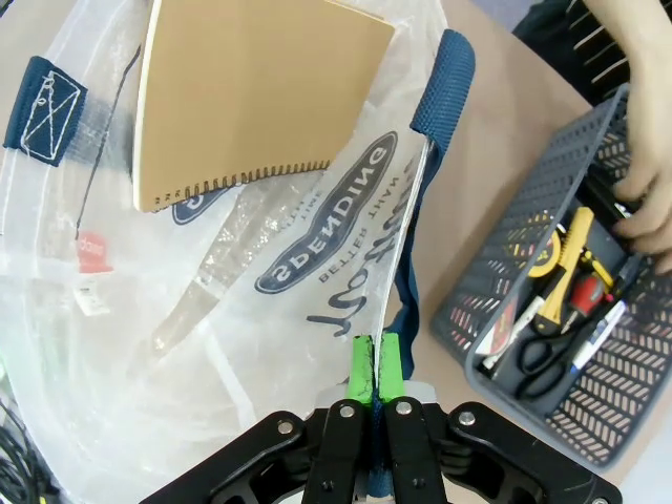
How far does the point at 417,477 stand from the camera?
72 millimetres

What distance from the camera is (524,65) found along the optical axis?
0.368m

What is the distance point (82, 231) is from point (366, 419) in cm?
36.2

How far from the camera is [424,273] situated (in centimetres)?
37.4

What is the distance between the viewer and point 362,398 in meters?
0.109

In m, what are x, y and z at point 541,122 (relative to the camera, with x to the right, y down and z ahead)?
(0.234, -0.157, 0.375)

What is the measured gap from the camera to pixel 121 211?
0.339 metres

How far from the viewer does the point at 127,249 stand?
34.0 cm

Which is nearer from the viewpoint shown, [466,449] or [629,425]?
[466,449]

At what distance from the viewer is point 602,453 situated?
0.282 meters

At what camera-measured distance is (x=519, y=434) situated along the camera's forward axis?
0.082m

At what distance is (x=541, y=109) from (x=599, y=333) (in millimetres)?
267

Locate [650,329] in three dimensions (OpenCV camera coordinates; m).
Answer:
(0.345, 0.077, 0.313)

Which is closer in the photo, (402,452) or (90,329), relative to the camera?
(402,452)

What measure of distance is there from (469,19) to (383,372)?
0.416 m

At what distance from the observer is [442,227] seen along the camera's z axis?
0.373 meters

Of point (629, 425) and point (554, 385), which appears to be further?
point (554, 385)

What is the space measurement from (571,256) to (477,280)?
0.120 m

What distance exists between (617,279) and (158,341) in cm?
51.1

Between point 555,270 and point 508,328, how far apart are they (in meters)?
0.078

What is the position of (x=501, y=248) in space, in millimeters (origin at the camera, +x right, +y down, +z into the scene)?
(149, -10, 325)

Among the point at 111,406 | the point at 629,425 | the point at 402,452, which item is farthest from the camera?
the point at 111,406

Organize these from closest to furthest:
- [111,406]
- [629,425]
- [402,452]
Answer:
[402,452], [629,425], [111,406]
